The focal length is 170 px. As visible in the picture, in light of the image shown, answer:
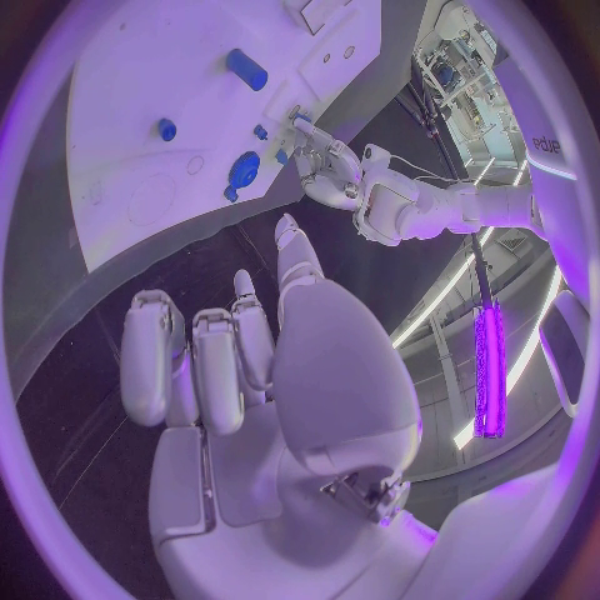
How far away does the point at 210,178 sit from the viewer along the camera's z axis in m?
0.20

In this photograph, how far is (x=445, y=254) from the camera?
1027mm

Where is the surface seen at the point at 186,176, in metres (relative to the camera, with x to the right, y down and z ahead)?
(-0.134, -0.122, 0.164)

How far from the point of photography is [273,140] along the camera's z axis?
0.805 feet

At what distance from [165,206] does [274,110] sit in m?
0.18

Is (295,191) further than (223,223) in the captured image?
Yes

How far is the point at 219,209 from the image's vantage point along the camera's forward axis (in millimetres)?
295

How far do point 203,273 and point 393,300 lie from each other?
1.27 m

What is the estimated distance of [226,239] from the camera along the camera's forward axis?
0.80m

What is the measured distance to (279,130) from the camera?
23.2 centimetres

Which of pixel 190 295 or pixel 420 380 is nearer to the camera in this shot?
pixel 190 295

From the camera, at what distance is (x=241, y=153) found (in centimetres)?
21.4

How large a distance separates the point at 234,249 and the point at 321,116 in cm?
67.1

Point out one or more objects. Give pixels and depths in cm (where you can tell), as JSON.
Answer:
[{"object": "cylinder", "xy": [246, 69]}, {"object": "knob", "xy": [243, 168], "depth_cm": 22.9}]

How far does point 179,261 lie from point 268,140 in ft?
2.02

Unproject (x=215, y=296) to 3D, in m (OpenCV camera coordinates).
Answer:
(-0.374, -0.011, 0.750)

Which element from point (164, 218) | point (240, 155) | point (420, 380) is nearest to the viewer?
point (164, 218)

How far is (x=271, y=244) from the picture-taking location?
0.94 meters
